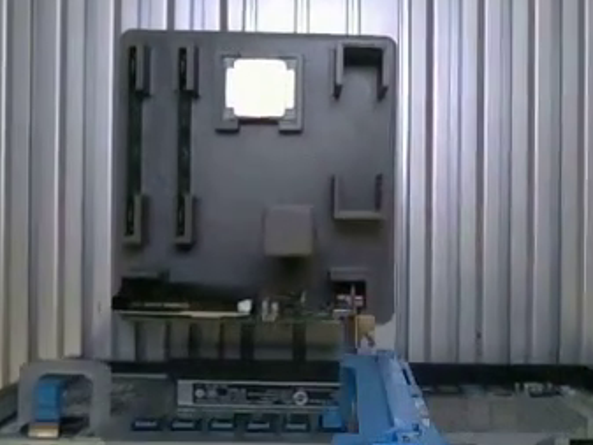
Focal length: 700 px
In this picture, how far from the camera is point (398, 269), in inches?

roughly 20.6 in

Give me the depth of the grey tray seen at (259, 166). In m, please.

roughly 0.520 m

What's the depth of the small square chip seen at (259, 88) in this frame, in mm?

roughly 509 mm

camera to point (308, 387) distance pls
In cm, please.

roughly 50.6 cm

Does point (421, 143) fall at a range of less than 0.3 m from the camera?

nope

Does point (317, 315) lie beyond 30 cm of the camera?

yep

